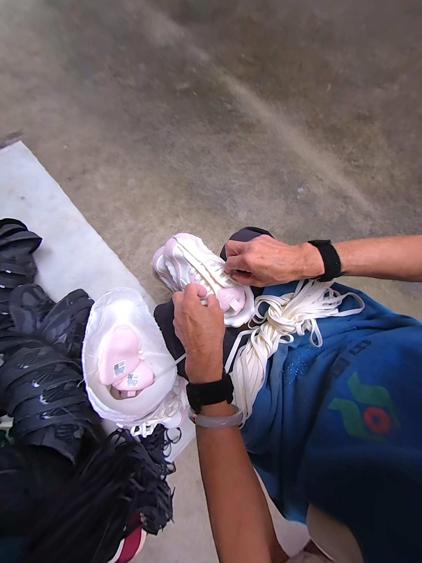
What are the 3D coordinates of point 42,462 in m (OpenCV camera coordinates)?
(-0.374, 0.400, 0.404)

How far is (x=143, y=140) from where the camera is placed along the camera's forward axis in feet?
3.296

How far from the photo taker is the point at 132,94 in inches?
44.35

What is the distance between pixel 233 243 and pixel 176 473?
78.5 cm

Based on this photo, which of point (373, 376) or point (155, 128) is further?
point (155, 128)

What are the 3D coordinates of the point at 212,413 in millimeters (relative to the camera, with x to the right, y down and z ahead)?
(2, 149, 206)

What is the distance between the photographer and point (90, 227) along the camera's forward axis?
83.8cm

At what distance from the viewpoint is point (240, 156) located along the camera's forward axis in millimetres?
987

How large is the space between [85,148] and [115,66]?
722mm

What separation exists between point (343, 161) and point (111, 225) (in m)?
1.262

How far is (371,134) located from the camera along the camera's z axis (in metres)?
1.073

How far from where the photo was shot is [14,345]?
0.489 meters

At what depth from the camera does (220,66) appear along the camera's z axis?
4.107 feet

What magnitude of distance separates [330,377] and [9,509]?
57.3 cm

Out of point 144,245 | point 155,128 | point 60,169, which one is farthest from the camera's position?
point 155,128

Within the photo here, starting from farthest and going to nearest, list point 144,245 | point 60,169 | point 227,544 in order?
point 60,169, point 144,245, point 227,544

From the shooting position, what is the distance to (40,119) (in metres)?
1.079

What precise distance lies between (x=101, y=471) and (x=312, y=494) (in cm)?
53.4

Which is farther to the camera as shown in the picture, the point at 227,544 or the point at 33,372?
the point at 33,372

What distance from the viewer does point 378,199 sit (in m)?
0.938

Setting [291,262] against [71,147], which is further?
[71,147]

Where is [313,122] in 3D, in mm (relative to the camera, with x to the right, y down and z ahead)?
(602, -936, 1075)

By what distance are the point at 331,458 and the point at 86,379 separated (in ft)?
1.110
